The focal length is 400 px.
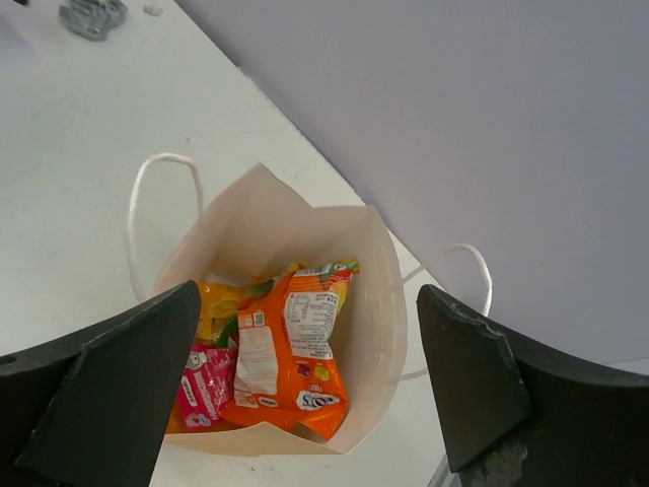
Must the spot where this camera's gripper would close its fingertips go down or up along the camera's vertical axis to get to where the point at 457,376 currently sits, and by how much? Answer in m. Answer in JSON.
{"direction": "down", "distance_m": 0.018}

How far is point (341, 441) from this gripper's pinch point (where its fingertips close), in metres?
0.160

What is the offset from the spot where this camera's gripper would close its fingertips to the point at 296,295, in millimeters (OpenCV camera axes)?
(-19, 25, 208)

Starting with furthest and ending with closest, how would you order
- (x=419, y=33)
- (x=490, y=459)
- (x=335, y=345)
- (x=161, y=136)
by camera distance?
(x=161, y=136)
(x=419, y=33)
(x=335, y=345)
(x=490, y=459)

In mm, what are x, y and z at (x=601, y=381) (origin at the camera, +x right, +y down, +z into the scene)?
(42, 20, 60)

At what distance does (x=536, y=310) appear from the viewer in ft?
1.901

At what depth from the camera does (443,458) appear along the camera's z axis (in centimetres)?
55.7

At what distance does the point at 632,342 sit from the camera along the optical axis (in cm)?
51.0

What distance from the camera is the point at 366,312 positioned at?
0.356 m

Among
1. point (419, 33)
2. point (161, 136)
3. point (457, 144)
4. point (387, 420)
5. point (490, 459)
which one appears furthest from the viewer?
point (161, 136)

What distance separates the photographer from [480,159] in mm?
505

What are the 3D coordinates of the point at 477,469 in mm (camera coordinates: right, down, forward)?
(36, 52, 94)

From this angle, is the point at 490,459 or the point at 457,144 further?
the point at 457,144

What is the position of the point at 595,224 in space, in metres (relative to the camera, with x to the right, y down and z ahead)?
(0.314, -0.029, 0.456)

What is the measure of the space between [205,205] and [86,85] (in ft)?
0.818

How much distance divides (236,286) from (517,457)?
41.8cm

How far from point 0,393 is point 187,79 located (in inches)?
26.73

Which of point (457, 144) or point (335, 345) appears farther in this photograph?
point (457, 144)

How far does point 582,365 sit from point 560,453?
0.021 metres

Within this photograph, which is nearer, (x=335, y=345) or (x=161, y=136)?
(x=335, y=345)

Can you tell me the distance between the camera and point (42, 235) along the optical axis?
0.474 meters

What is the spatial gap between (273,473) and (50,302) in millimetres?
326

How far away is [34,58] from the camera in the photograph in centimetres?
55.8

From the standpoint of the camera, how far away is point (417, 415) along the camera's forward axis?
56.7 cm

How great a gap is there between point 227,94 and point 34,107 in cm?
27.2

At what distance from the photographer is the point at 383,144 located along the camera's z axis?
591 millimetres

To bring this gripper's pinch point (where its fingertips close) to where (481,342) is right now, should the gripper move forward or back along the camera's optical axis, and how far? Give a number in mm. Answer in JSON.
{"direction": "back", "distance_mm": 57}
